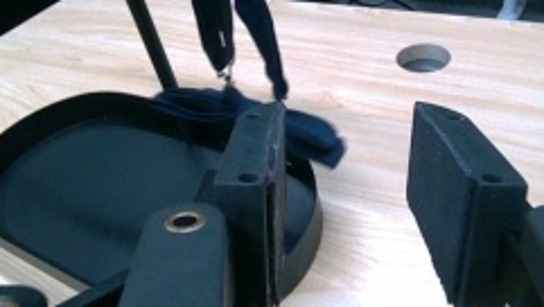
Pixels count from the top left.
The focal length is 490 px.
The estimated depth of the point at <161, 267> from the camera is 6.3 cm.
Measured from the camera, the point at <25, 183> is 42.2 cm away.
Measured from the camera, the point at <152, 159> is 40.9 cm away.
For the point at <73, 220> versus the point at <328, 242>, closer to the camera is the point at <328, 242>.
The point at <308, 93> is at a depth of 43.7 cm.
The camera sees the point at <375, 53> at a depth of 46.3 cm.
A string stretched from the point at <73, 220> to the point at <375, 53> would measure 29.9 cm.
